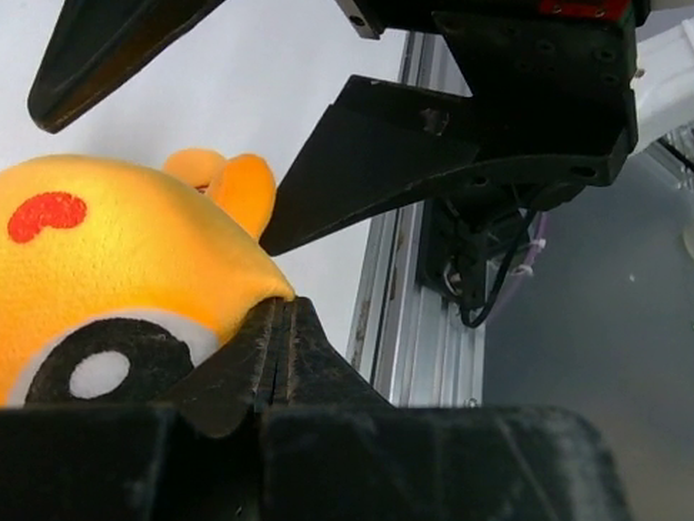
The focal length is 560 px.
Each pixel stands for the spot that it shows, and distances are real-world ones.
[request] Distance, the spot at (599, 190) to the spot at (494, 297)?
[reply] roughly 12.4 in
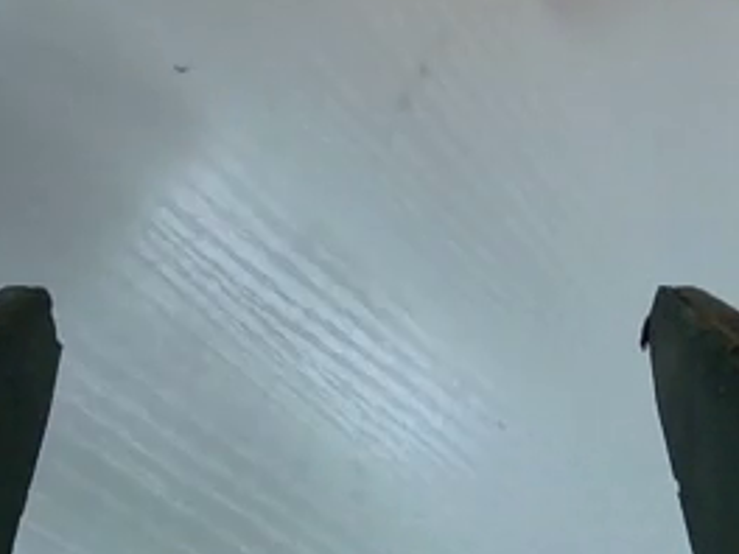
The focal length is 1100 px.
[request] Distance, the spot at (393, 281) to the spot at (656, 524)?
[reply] roughly 4.4 in
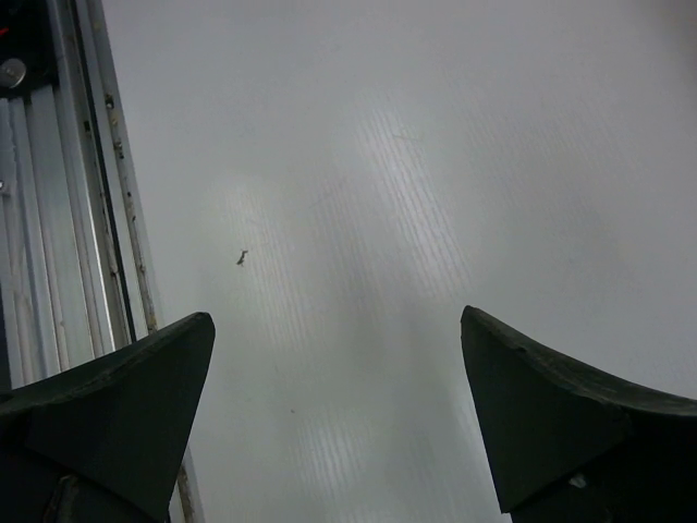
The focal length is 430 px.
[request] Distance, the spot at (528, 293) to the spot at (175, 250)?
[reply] roughly 10.1 in
